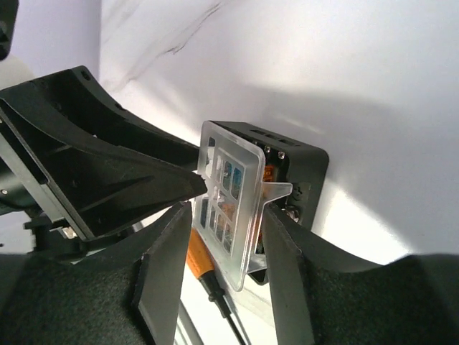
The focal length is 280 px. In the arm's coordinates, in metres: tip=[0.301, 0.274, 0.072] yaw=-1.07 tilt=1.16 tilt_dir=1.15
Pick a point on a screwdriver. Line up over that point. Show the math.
Screwdriver: pixel (199, 264)
Going straight down, the gripper lands at: (241, 205)
Offset right in the picture ≈ -0.111 m
Offset up in the picture ≈ -0.075 m
Picture right, in the arm's axes = (cos(yaw), sin(yaw)) = (cos(-1.07), sin(-1.07)) = (0.480, -0.877)
Picture up, in the arm's axes = (-sin(yaw), cos(yaw)) = (0.877, 0.480)
Move = offset right · picture right + offset up · picture up = -0.111 · (0.480, -0.877) + (-0.075) · (0.877, 0.480) = (-0.119, 0.061) m
Target = tip + move = (0.301, 0.274) + (-0.119, 0.061) = (0.182, 0.335) m
Length of the move = √((-0.119)² + 0.061²) = 0.134 m
Already lined up (within 0.02 m)? 0.134 ≥ 0.02, so no
